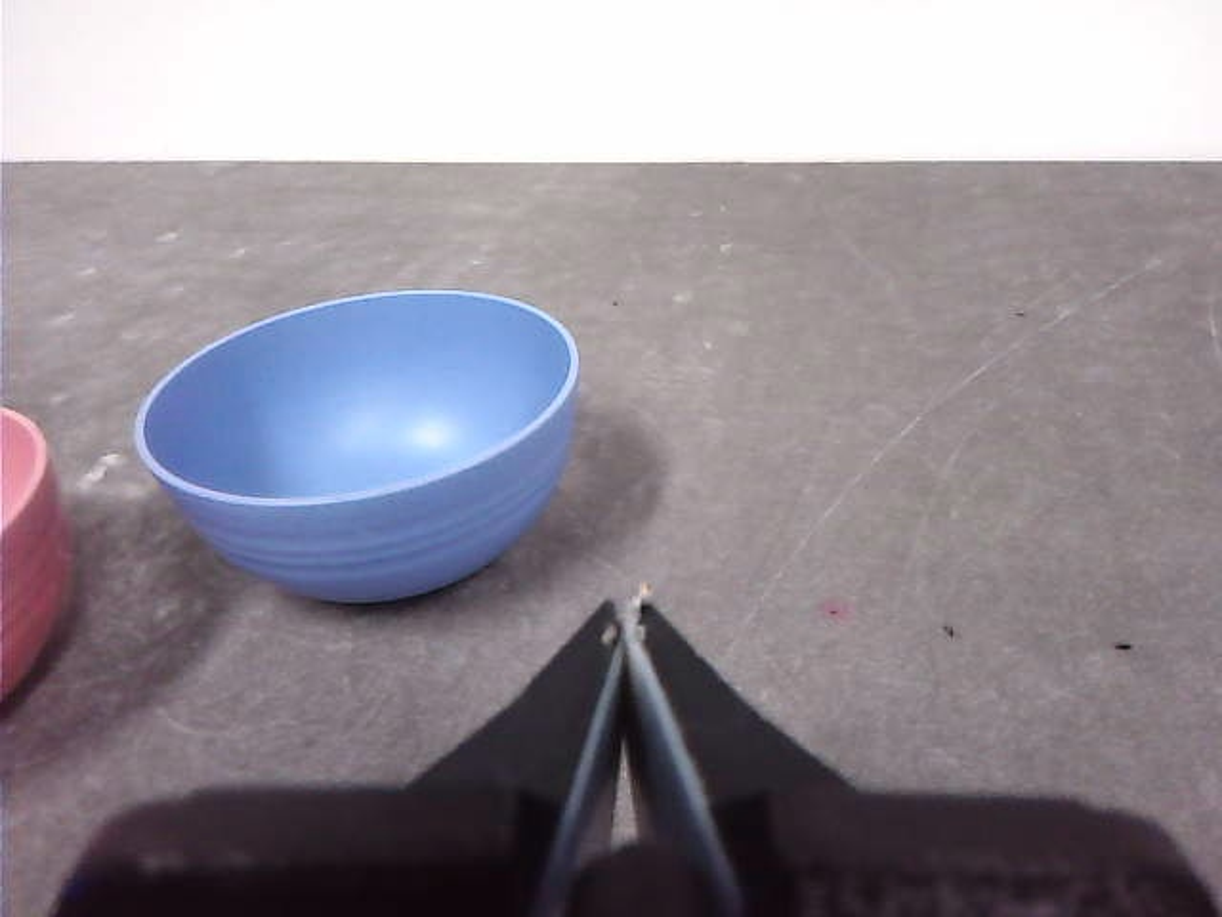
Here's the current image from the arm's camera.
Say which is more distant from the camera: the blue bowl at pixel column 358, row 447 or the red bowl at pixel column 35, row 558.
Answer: The blue bowl.
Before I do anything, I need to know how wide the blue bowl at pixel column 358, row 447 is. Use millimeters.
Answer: Approx. 134 mm.
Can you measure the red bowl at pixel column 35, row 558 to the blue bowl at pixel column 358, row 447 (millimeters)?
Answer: Approx. 129 mm.
